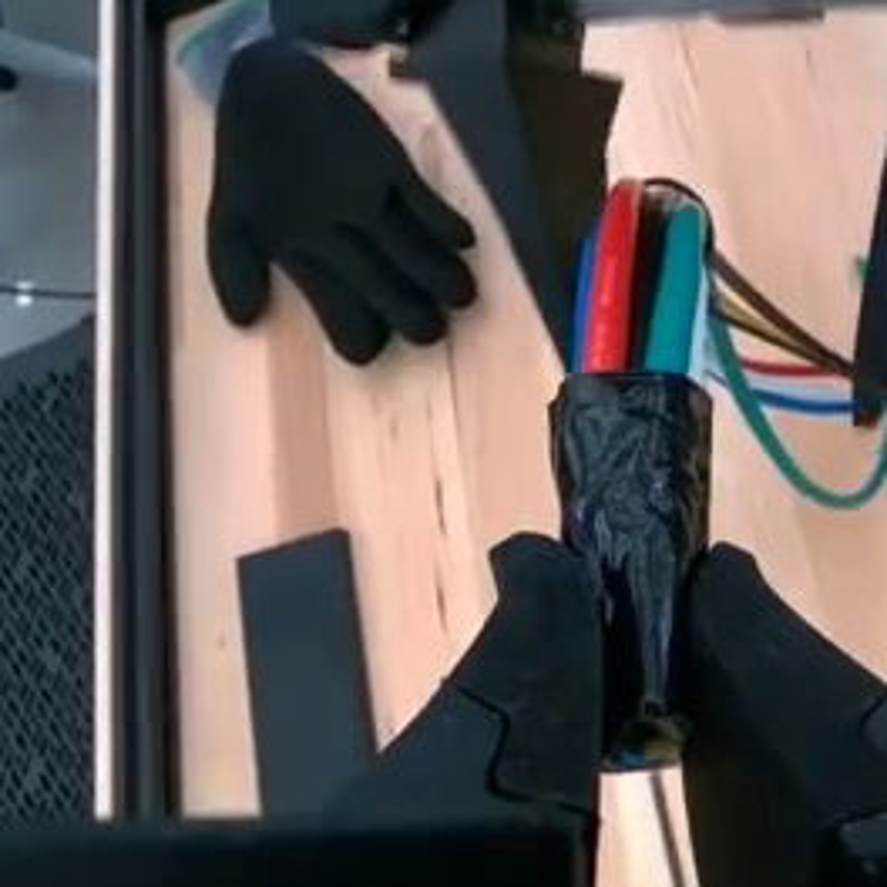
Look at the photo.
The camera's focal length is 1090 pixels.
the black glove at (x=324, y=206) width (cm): 11
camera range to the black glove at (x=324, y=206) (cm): 50
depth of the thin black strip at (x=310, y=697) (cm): 44
